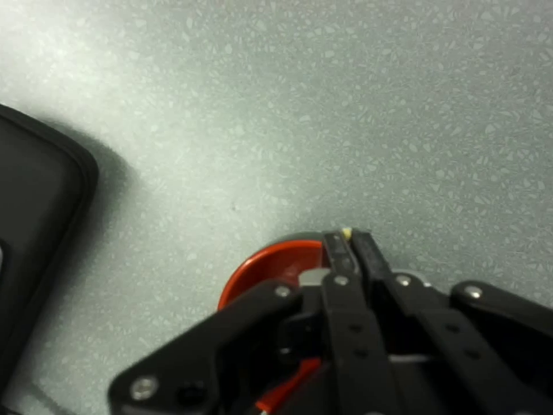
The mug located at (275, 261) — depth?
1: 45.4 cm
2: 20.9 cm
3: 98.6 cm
2
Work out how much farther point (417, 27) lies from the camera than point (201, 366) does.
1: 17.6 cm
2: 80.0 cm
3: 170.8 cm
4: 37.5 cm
1
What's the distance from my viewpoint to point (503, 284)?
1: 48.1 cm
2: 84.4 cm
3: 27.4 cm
3
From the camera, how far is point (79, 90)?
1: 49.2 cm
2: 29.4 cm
2
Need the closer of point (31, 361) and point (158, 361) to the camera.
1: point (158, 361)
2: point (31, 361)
1
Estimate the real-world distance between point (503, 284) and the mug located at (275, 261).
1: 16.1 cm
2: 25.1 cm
1
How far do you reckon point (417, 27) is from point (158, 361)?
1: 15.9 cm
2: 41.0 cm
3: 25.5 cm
3
